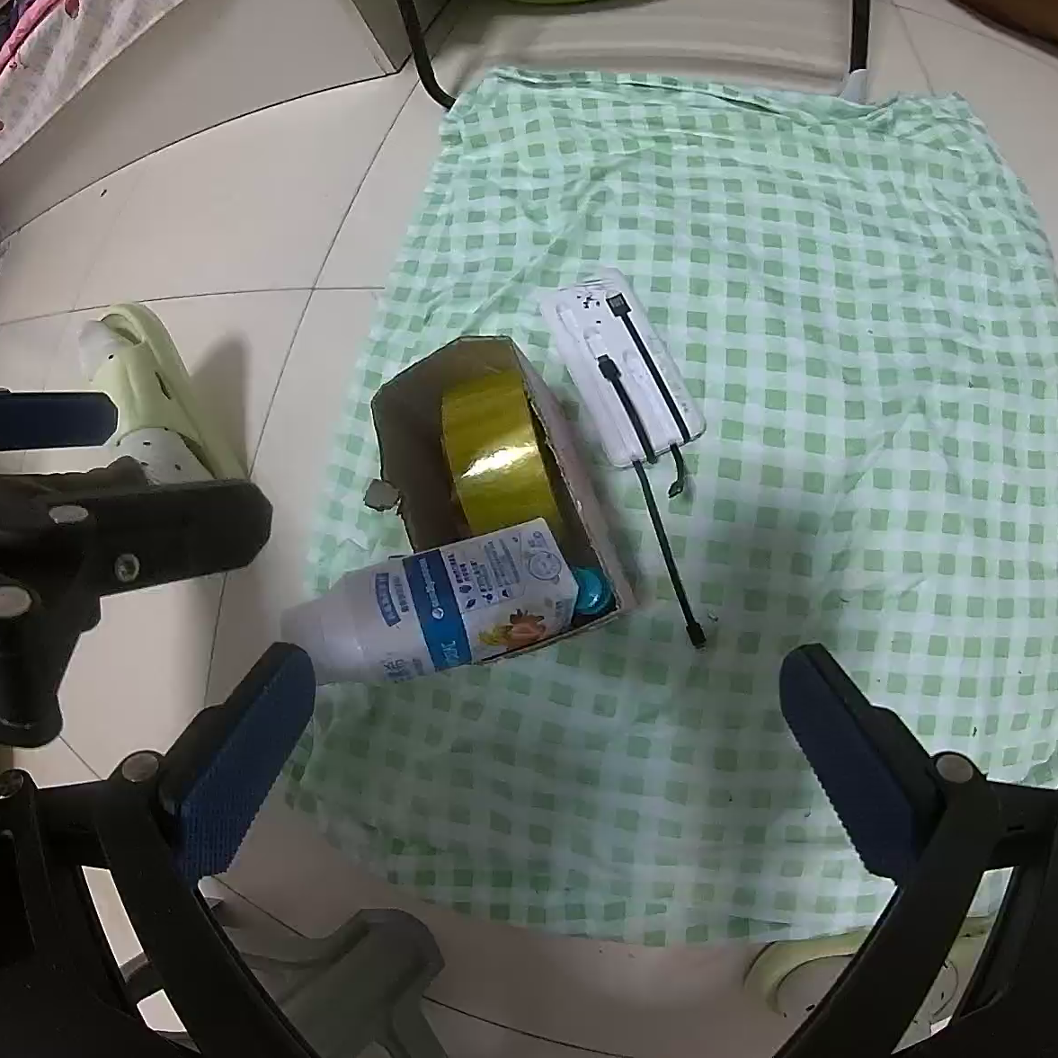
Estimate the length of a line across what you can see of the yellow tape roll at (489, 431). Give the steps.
True size: about 4.3 cm
Edges: (452, 476), (541, 452)
Size in pixels = sqrt((541 - 452)^2 + (476 - 452)^2) = 92 px
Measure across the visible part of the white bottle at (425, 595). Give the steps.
True size: about 4.9 cm
Edges: (414, 555), (445, 668)
Size in pixels = sqrt((445 - 414)^2 + (668 - 555)^2) = 117 px
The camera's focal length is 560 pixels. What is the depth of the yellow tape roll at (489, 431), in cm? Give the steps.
Depth = focal length * true size / size in pixels = 560 * 4.3 / 92 = 26.2 cm
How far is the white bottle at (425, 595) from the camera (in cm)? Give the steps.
Depth = focal length * true size / size in pixels = 560 * 4.9 / 117 = 23.5 cm
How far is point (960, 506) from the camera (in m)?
0.281
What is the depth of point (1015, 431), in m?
0.276
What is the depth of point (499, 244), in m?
0.395
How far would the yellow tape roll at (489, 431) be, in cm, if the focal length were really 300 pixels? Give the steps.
Depth = focal length * true size / size in pixels = 300 * 4.3 / 92 = 14.0 cm
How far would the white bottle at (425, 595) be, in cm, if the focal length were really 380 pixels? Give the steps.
Depth = focal length * true size / size in pixels = 380 * 4.9 / 117 = 15.9 cm
